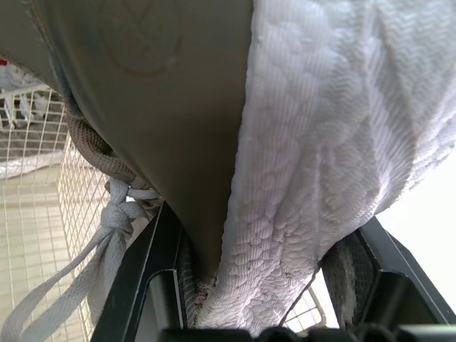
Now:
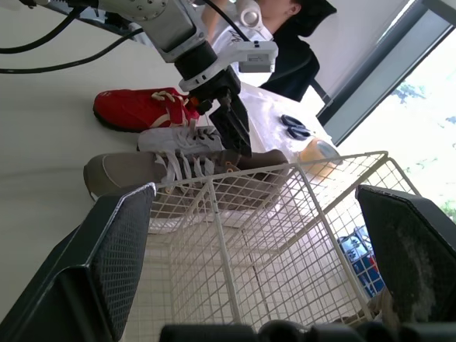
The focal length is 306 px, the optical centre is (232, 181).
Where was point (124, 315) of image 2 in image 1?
on the gripper
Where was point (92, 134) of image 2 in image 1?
out of view
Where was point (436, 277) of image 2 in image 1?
on the gripper
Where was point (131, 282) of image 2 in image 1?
on the gripper
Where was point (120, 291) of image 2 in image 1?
on the gripper
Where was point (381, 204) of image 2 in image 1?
on the gripper
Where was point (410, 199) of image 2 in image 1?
on the gripper
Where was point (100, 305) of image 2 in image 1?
on the gripper
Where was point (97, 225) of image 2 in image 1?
on the gripper
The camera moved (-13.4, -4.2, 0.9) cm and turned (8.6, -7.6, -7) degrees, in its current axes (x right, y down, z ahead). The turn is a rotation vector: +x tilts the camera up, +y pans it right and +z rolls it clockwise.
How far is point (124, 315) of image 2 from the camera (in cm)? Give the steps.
In image 1: it moves with the camera, so can't triangulate
Estimated depth ≈ 7.4 cm
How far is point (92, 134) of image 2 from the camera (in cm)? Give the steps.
In image 1: out of view, so can't triangulate
Estimated depth ≈ 43.1 cm
